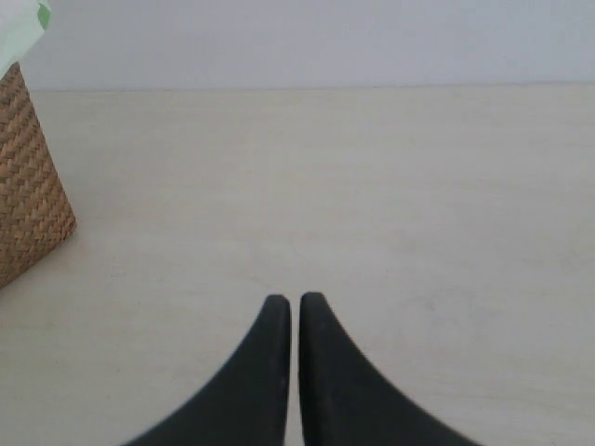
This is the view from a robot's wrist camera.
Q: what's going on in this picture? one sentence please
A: a dark two-fingered gripper is over a pale, plain surface, with part of a brown woven object showing at the left edge.
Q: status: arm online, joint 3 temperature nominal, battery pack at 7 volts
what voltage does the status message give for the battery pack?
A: the battery pack is at 7 volts.
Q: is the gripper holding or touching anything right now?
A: it isn't holding anything.
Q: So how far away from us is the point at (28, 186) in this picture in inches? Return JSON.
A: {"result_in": 15.2}
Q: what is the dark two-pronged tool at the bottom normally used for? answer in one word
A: grasping
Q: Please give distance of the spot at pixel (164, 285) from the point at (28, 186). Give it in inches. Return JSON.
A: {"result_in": 5.5}
